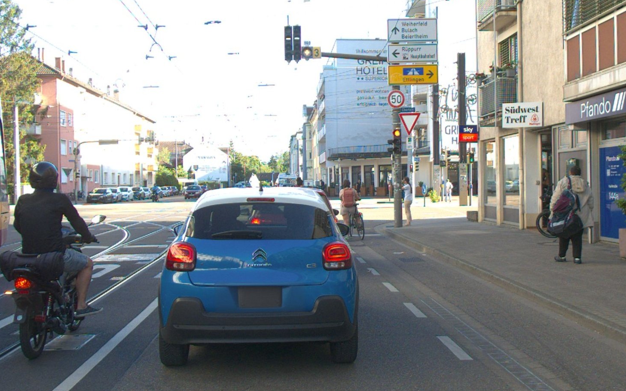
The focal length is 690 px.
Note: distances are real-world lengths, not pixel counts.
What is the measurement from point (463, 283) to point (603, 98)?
5112 mm

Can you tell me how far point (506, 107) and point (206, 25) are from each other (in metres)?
8.06

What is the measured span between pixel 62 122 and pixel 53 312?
68461mm

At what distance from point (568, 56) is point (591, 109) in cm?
142

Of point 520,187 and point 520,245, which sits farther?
point 520,187

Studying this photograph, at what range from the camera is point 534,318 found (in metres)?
7.81

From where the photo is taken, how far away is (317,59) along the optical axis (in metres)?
23.2

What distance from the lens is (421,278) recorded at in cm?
1155

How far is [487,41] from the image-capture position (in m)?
22.1

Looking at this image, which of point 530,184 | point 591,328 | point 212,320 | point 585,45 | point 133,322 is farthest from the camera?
point 530,184

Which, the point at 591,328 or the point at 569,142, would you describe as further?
the point at 569,142

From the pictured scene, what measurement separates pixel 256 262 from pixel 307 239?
1.56 ft

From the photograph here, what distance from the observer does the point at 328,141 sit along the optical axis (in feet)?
243

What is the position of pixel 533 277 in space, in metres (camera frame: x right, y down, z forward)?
(3.31, 1.17, 10.33)

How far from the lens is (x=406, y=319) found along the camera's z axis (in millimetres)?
8140

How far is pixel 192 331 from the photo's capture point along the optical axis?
18.0 feet

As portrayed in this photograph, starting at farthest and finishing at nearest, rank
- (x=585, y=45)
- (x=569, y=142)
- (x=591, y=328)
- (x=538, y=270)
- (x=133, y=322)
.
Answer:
(x=569, y=142), (x=585, y=45), (x=538, y=270), (x=133, y=322), (x=591, y=328)

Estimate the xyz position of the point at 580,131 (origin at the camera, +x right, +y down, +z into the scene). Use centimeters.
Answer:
(610, -139, 1561)

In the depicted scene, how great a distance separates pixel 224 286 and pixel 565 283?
5729mm

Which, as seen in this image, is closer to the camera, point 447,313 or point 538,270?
point 447,313

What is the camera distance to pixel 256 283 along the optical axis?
18.2 ft

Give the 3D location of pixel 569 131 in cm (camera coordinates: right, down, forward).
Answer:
(603, -142, 1611)

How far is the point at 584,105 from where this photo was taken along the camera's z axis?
13952mm
